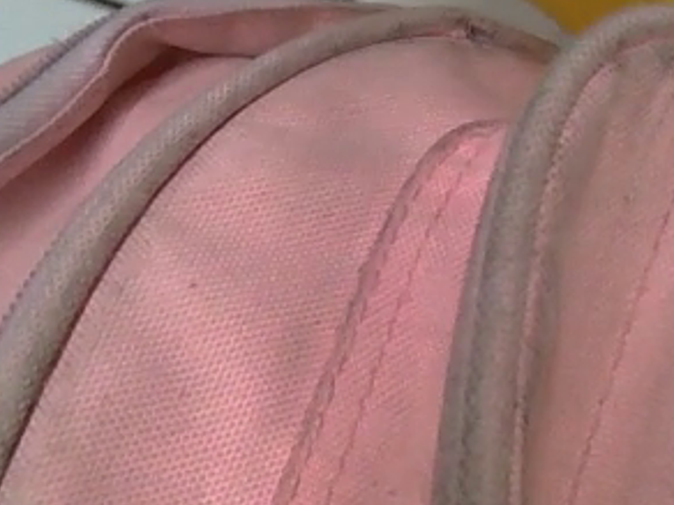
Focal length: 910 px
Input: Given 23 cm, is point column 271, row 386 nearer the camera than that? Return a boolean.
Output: true
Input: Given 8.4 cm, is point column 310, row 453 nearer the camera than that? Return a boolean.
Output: false
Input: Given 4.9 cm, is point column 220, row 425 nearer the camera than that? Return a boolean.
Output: false
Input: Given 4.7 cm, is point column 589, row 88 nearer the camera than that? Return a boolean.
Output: false
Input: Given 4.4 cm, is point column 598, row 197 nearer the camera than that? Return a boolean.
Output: false
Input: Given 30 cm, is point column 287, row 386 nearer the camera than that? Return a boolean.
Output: true
